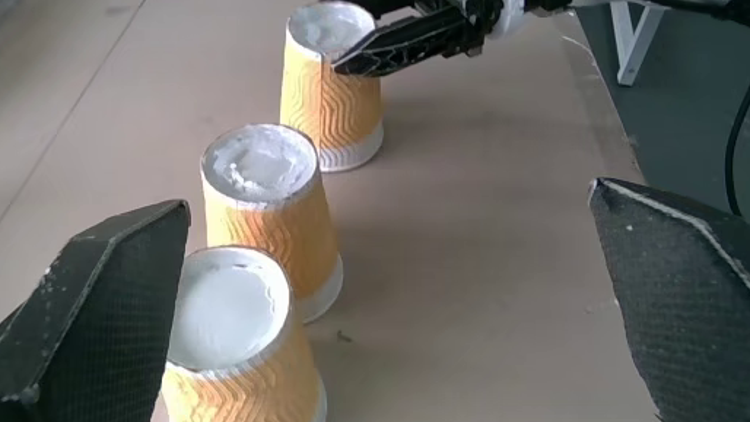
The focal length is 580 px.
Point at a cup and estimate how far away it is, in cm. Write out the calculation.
Location: (331, 107)
Edge pixels: (325, 2), (334, 171)
Span in the image = √((334 - 325)² + (171 - 2)²) = 169 px
True span ≈ 9.7 cm
Distance from the camera = focal length × true span / span in the image = 580 × 9.7 / 169 = 33.3 cm
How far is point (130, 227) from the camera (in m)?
0.078
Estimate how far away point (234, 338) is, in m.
0.193
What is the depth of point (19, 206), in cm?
33.9
